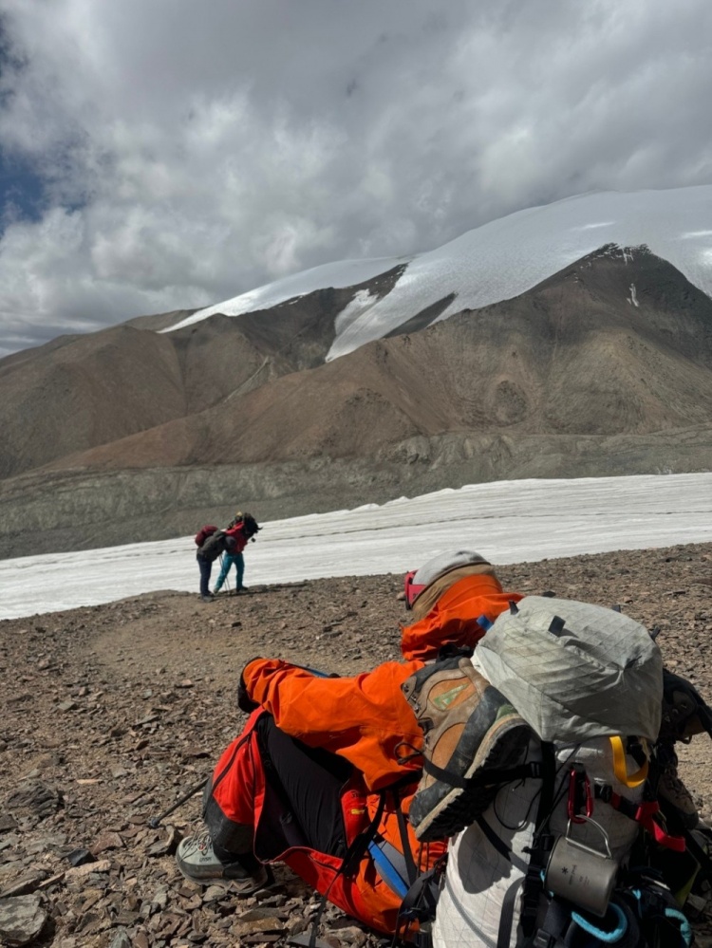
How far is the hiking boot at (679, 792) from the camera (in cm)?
230.3
